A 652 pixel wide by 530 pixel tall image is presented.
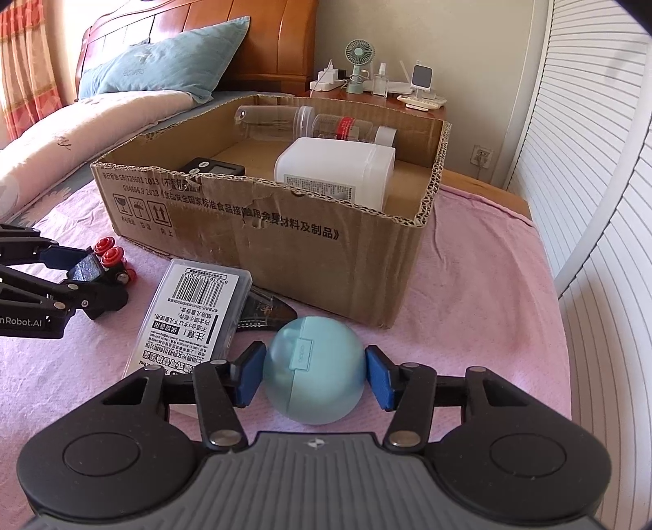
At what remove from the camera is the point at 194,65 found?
0.79 metres

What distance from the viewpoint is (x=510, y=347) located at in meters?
0.17

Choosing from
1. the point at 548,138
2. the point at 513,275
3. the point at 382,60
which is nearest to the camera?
the point at 513,275

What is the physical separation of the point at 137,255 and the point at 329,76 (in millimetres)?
974

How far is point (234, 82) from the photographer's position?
3.258 feet

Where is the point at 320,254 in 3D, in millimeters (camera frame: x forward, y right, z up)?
(150, 1, 12)

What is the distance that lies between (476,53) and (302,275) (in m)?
1.20

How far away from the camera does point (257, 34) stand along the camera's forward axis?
2.791 ft

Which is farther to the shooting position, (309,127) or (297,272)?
(309,127)

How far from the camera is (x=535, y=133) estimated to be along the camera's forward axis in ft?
2.49

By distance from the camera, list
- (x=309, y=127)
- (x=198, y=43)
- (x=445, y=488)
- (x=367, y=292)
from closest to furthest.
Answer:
(x=445, y=488) → (x=367, y=292) → (x=309, y=127) → (x=198, y=43)

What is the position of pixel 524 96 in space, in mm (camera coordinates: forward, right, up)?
(786, 778, 688)

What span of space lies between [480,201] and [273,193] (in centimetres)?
26.4

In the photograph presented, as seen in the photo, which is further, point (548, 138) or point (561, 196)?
point (548, 138)

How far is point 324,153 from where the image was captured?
216 millimetres

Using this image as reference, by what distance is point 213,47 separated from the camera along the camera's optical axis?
80.2 centimetres

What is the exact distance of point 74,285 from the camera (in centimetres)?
13.9

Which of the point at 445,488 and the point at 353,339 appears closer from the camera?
the point at 445,488

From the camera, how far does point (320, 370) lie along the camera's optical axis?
0.391 ft

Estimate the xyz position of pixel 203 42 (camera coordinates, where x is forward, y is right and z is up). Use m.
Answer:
(0.785, -0.409, 0.848)

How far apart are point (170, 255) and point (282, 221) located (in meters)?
0.12

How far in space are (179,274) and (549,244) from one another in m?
0.78

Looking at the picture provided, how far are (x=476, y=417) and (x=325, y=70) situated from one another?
3.750ft
